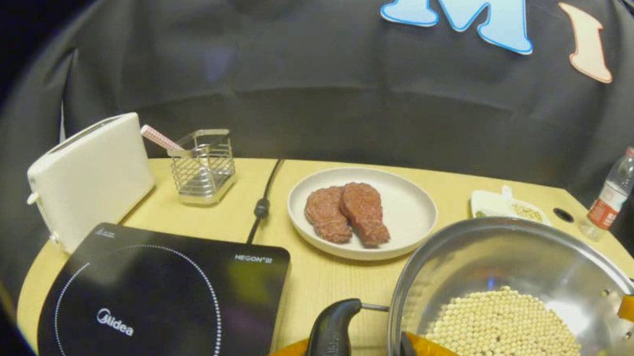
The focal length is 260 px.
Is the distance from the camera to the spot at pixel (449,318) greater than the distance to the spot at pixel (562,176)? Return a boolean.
false
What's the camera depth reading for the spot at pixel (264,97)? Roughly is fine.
about 52 cm
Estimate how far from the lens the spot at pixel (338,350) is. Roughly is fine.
about 9 cm
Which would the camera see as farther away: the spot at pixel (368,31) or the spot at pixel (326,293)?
the spot at pixel (368,31)
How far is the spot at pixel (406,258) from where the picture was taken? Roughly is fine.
about 28 cm
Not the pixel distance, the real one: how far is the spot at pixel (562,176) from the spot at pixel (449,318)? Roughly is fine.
about 69 cm
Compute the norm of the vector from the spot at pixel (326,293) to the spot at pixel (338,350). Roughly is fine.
about 15 cm
